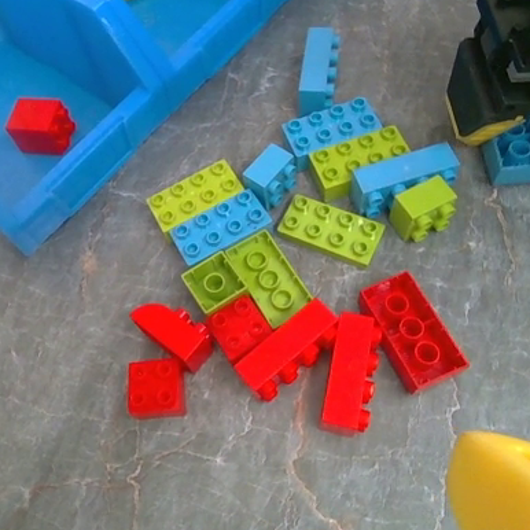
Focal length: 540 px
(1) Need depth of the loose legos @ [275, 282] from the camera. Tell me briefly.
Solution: Somewhere near 348 mm.
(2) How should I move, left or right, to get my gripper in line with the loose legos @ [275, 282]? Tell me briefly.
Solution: I'm going with right.
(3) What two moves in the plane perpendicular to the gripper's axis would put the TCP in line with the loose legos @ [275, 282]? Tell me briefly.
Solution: Shift 51 mm right and 95 mm down.
